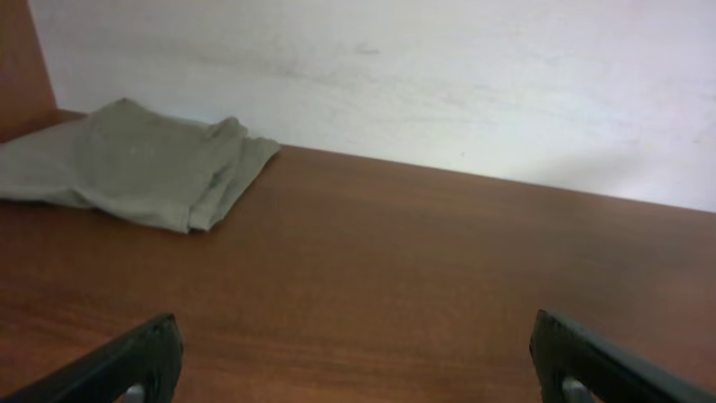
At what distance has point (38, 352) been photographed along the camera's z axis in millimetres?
255

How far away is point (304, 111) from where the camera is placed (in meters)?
0.610

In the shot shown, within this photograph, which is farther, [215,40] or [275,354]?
[215,40]

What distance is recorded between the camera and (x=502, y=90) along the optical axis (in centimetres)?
56.6

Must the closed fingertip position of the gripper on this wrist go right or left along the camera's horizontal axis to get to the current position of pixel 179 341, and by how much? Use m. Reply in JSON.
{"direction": "left", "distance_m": 0.047}

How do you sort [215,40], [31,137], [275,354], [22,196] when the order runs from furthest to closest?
1. [215,40]
2. [31,137]
3. [22,196]
4. [275,354]

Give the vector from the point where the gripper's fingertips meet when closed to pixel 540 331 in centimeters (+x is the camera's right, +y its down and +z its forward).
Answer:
(4.7, -0.1, -0.4)

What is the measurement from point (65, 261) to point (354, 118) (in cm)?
42.8

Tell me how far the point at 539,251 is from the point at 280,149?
1.360 feet

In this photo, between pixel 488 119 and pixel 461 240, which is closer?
pixel 461 240

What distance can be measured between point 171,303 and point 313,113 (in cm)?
39.3

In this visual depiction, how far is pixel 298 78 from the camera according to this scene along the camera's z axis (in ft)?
1.922

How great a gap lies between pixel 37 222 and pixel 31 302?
127 millimetres

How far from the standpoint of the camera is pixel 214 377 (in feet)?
0.840

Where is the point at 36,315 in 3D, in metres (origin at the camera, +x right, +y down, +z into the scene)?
(-0.253, 0.088, 0.281)

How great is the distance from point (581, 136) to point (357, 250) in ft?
1.442

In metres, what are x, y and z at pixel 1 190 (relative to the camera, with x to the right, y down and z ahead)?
(-0.380, -0.013, 0.382)

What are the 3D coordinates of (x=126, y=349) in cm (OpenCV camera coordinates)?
(-4.8, 3.0, 7.4)

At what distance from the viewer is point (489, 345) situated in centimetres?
31.5

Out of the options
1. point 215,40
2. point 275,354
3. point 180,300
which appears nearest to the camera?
point 275,354

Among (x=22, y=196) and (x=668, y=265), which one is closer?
(x=22, y=196)

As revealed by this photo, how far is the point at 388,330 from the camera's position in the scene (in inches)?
12.40

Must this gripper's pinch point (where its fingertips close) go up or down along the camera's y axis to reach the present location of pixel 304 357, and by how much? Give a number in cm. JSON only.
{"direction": "down", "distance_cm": 8.6}

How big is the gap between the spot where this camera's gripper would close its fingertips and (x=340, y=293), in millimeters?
255

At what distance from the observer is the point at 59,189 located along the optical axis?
39.2 cm

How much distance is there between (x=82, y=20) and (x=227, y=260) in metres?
0.512

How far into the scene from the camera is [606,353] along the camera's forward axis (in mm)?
69
